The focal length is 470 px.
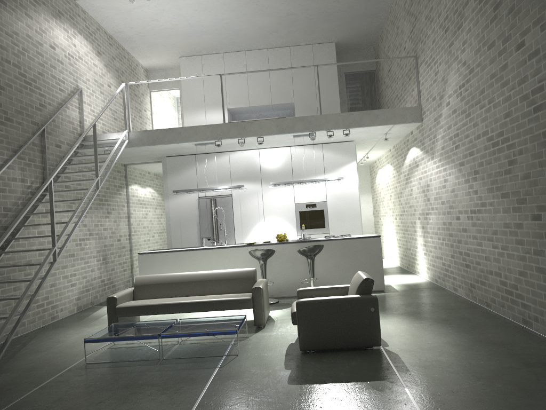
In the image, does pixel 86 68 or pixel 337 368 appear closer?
pixel 337 368

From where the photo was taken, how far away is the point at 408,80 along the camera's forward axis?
9.64 m

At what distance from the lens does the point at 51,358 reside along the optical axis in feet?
17.6

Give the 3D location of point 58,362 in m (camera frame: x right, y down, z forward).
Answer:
(-2.35, 1.72, 5.17)

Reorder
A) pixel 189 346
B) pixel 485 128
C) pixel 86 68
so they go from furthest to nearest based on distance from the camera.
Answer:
pixel 86 68 > pixel 485 128 > pixel 189 346

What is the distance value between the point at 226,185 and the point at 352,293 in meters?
5.88

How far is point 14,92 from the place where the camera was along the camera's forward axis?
7.08 meters

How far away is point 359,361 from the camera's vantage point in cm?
441

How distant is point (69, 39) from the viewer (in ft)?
29.4

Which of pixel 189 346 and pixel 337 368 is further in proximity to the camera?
pixel 189 346

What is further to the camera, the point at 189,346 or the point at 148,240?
the point at 148,240

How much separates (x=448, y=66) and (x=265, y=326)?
4.64 metres

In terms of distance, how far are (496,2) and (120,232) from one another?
8.57 m

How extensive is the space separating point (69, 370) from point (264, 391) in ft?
7.40

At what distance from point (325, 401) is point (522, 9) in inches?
164

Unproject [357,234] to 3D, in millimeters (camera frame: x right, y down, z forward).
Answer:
(1834, 631, 10263)

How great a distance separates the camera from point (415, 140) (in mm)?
9445

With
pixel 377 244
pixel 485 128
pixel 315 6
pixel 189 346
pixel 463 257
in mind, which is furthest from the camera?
pixel 315 6

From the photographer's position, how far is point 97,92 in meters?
10.1

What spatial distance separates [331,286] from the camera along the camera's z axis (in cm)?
561

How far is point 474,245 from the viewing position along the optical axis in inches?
259

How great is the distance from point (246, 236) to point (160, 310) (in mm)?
4413

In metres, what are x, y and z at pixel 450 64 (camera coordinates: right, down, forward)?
(2.62, -2.06, 6.97)
